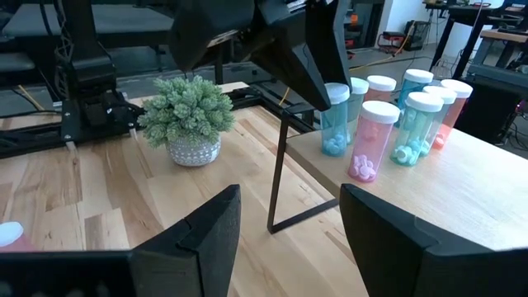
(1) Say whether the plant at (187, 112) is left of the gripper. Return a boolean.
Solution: true
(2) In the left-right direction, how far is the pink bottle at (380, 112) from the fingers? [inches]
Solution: 2.6 in right
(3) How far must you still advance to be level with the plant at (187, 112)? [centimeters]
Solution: 28.8 cm
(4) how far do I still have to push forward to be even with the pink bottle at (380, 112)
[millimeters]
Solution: 84 mm
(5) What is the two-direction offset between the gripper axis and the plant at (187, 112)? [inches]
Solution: 5.1 in left / 1.3 in down
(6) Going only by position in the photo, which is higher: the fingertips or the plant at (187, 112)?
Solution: the plant at (187, 112)
